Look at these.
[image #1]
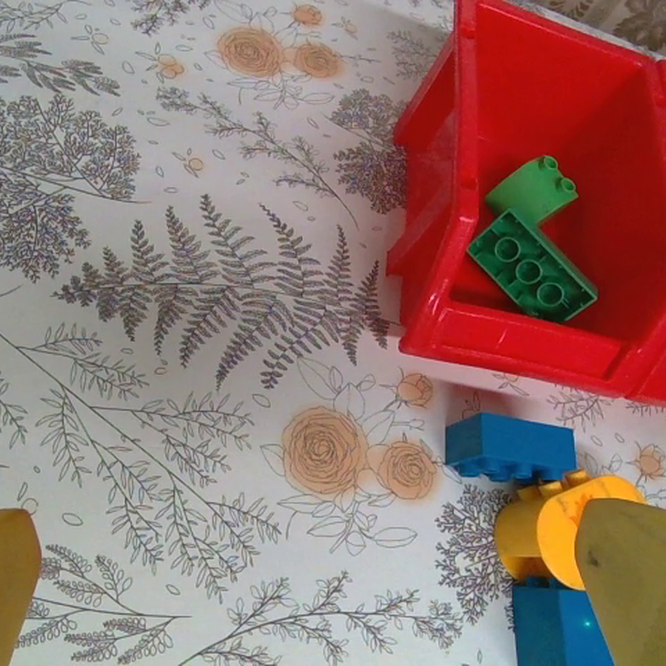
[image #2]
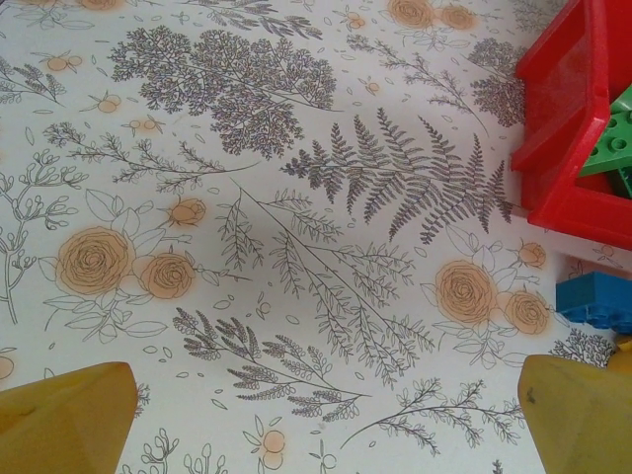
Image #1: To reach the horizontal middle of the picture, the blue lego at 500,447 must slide left.
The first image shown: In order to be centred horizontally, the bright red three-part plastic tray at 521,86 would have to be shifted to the left.
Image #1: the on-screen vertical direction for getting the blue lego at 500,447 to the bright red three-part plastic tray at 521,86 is up
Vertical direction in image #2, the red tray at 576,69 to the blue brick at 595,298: down.
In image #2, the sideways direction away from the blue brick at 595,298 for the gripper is left.
